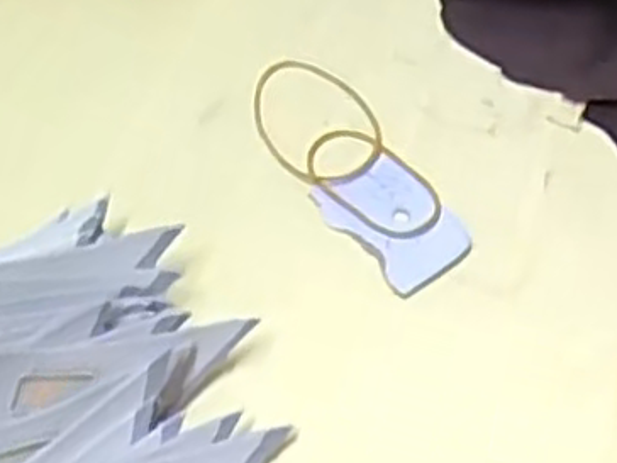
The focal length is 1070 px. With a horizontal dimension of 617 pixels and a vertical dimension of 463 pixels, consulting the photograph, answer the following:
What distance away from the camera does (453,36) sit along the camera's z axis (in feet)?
1.41

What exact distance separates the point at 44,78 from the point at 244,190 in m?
0.10

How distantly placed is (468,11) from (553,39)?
0.04 metres

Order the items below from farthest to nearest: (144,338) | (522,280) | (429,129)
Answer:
(429,129)
(522,280)
(144,338)

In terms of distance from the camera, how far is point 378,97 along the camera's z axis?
1.339 feet

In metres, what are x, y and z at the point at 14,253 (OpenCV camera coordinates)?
(-0.090, 0.007, 0.330)

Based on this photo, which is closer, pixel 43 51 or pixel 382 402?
pixel 382 402

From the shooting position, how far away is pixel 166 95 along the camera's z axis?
15.99 inches

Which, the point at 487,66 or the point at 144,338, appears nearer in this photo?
the point at 144,338

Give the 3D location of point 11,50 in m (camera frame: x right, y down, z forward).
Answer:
(-0.115, -0.070, 0.418)

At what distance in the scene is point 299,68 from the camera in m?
0.41

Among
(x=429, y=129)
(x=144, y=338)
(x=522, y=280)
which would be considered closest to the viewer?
(x=144, y=338)

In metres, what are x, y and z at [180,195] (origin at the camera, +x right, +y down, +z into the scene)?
(-0.045, -0.013, 0.380)

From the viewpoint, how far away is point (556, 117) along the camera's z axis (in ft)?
1.32

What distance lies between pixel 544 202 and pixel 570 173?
16mm

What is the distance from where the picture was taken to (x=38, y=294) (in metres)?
0.32

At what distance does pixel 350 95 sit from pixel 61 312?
0.483 feet

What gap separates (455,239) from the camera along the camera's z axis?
1.210ft

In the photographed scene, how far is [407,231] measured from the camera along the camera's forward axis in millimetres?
371

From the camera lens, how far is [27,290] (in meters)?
0.32

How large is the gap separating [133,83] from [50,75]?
32mm

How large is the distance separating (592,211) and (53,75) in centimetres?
20.8

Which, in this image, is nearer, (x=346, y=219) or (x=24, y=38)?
(x=346, y=219)
